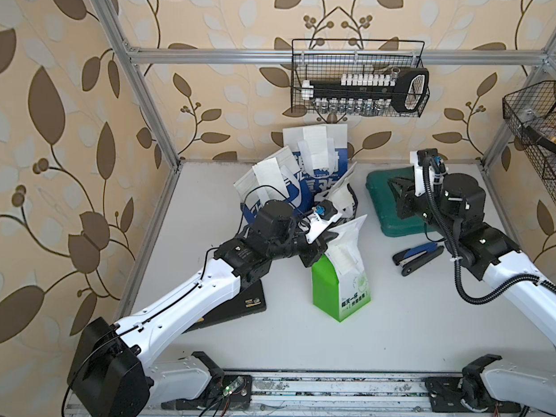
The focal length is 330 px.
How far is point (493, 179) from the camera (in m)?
1.225
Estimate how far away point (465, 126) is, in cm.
114.5
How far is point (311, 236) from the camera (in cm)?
66.2
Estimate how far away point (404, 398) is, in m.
0.761
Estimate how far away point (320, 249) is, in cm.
65.9
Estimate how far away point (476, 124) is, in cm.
112.5
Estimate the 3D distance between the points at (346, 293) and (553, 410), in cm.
40.7
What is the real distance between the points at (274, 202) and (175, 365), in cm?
33.3
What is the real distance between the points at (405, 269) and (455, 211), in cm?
40.1
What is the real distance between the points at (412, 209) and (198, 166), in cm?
85.4
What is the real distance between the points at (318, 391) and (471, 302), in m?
0.451
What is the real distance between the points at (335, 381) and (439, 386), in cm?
24.1
